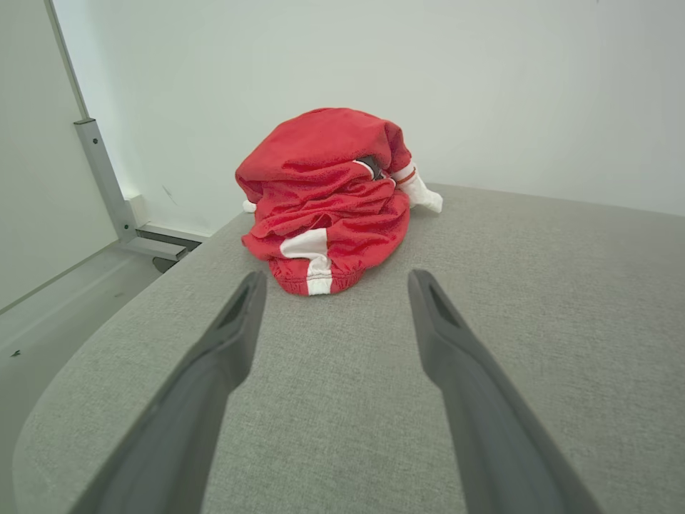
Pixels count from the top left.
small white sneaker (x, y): Not in view.
garment position in the image: (x=332, y=192)
